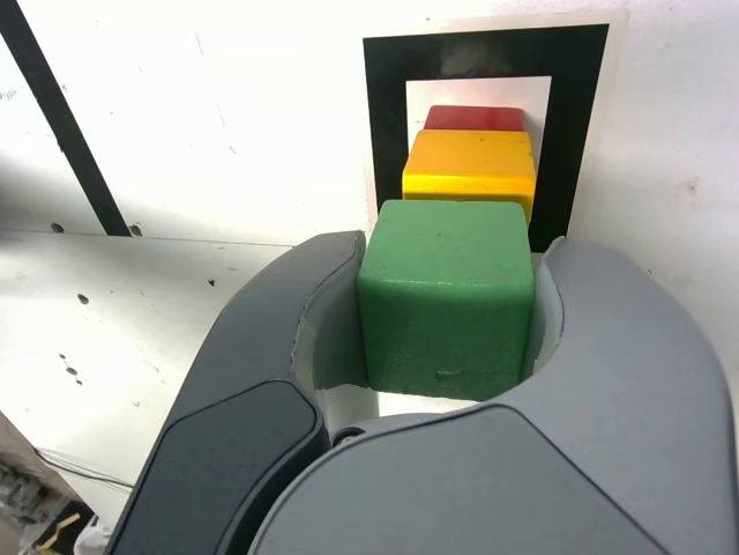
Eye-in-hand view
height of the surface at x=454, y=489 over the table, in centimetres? ~18.2cm.
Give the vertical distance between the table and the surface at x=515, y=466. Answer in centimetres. ~17.8cm.
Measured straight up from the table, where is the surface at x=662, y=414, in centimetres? ~16.7cm.
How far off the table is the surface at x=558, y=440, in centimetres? ~17.4cm.
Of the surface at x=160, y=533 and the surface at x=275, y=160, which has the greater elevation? The surface at x=160, y=533.
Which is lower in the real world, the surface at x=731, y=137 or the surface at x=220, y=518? The surface at x=731, y=137.
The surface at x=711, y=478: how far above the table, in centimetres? ~17.6cm.
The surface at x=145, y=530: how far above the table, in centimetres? ~19.2cm.
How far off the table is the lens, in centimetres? ~21.0cm.
